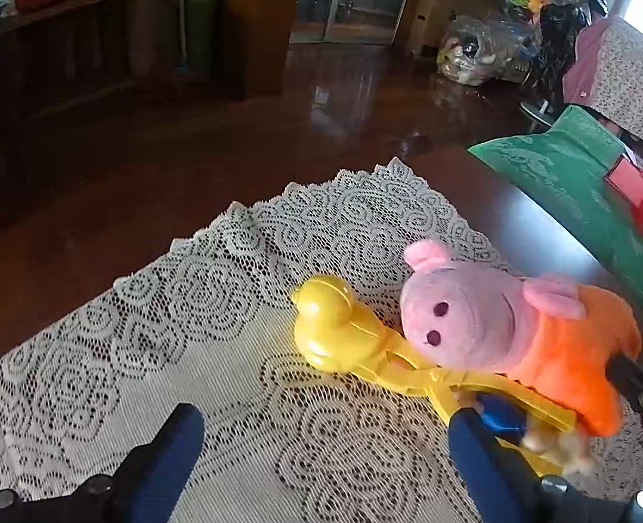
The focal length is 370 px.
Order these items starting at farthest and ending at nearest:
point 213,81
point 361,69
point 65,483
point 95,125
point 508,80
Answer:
1. point 508,80
2. point 361,69
3. point 213,81
4. point 95,125
5. point 65,483

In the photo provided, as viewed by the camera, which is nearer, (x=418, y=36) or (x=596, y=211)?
(x=596, y=211)

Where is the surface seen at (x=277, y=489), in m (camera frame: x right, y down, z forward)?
(-0.025, 0.123, 0.171)

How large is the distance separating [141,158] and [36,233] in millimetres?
444

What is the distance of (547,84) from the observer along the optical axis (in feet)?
8.741

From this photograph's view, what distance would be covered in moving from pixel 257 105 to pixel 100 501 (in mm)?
1688

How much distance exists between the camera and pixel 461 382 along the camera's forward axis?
19.5cm

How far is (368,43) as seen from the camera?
9.527 feet

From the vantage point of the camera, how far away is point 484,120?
7.197 feet

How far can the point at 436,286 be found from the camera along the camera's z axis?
0.607ft

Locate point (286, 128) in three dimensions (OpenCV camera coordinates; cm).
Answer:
(-14.4, -55.4, 144.5)

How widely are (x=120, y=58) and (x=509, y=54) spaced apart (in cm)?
312.0

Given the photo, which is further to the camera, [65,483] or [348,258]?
[348,258]

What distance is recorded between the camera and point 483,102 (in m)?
2.512

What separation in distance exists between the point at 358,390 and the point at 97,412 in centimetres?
16.6

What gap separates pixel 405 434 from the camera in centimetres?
20.7

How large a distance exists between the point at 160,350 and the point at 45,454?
104mm

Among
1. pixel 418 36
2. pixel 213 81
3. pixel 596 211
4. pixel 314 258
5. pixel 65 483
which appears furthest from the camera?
pixel 418 36

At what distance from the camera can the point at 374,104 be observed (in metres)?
1.854

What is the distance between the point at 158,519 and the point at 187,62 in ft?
5.949

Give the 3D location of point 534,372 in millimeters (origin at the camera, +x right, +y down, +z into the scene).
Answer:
(123, 60, 179)

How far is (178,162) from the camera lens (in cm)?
114.1
